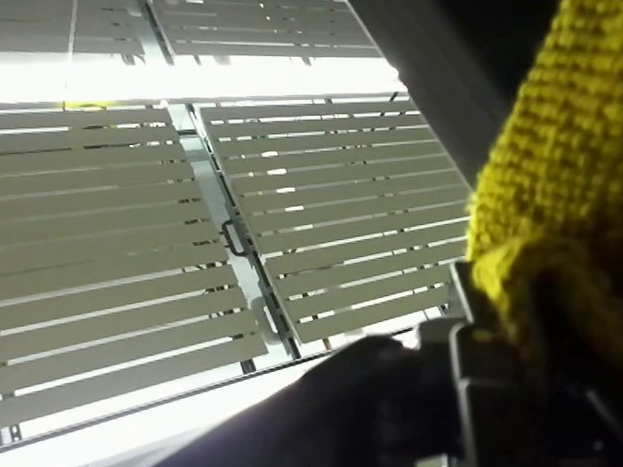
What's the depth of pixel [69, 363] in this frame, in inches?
Around 115.1 in.
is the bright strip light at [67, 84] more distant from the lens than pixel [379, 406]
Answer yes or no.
Yes
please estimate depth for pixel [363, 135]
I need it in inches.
About 167.7 in from the camera.
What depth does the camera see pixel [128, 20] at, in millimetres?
3985 mm.
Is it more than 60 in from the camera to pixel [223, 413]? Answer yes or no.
Yes
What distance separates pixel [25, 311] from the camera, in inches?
It's about 116.0 in away.
